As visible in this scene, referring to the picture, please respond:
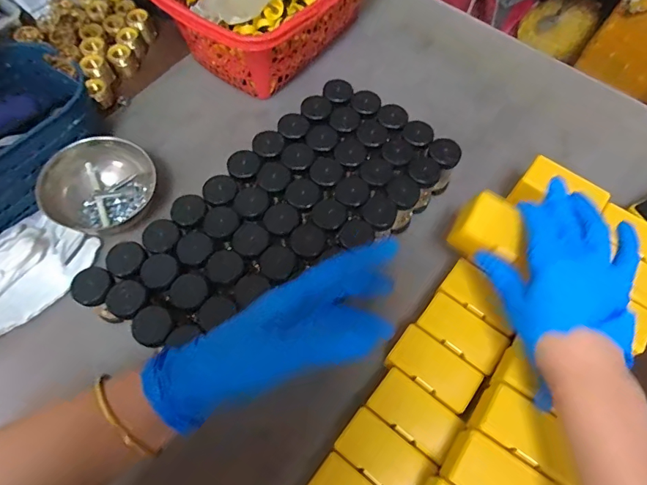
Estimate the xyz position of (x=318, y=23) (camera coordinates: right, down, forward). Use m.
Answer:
(-0.006, -0.260, 0.524)

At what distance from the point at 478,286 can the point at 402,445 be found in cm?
16.6

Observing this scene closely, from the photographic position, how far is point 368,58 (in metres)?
0.60

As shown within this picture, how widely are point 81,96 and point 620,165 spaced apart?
0.64 meters

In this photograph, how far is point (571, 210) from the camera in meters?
0.34

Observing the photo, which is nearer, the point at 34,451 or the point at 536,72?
the point at 34,451

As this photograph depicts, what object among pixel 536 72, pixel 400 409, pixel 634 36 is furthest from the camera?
pixel 634 36

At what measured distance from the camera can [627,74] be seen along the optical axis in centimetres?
111.3

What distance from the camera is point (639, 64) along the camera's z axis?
108.3 cm

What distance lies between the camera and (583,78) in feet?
1.92

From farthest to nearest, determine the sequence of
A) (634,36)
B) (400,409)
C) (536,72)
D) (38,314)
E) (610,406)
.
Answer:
(634,36)
(536,72)
(38,314)
(400,409)
(610,406)

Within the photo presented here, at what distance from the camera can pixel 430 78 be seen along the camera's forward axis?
0.58m

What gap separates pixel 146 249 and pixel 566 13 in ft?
4.74

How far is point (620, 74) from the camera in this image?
3.678 ft

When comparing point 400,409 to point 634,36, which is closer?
point 400,409

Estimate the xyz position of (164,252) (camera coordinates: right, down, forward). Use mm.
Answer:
(-147, 9, 417)

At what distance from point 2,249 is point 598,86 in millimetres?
736

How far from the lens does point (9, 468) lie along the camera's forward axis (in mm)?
273

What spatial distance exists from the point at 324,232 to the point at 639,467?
292mm

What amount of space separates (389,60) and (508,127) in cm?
18.4

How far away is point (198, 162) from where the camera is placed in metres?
0.52

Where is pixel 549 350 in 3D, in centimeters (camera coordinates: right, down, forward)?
(15.2, 7.2, 28.8)

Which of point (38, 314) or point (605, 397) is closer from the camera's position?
point (605, 397)
